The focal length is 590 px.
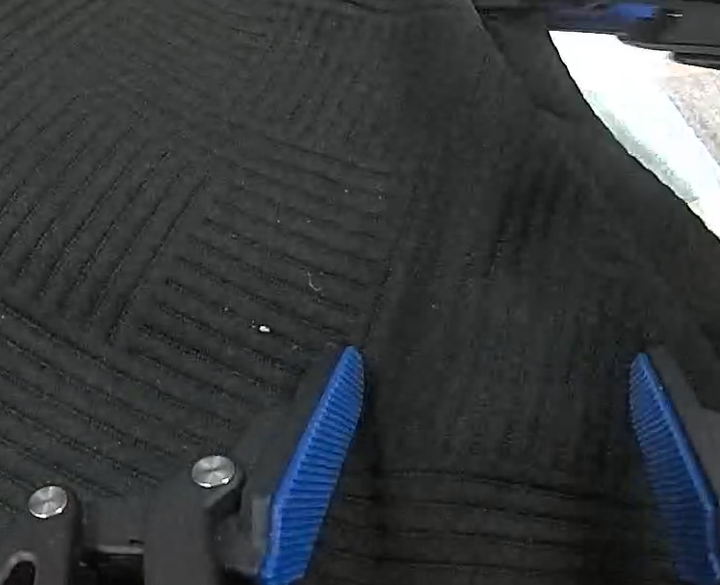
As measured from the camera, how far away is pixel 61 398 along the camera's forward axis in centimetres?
12.1

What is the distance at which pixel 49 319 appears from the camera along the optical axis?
0.126 meters

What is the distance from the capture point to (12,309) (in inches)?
4.85

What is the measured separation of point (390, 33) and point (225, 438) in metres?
0.136

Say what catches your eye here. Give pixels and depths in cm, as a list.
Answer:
- black knit garment (129, 140): 15.3 cm

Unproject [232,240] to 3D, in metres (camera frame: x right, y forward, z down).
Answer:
(-0.032, 0.146, -0.012)

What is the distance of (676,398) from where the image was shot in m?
0.095

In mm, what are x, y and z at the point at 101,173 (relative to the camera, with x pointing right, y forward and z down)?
(-70, 146, -28)

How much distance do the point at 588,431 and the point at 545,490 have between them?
0.061 feet

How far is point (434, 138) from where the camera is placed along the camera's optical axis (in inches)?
6.64

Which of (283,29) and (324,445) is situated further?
(283,29)

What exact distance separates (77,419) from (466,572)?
89 mm

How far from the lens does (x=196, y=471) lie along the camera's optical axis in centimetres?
8.6

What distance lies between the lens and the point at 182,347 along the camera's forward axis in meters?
0.133

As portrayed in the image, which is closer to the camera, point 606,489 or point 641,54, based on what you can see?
point 606,489

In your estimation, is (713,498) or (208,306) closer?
(713,498)

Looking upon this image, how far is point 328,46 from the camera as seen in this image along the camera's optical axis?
0.597 ft

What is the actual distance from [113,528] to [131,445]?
0.044 metres
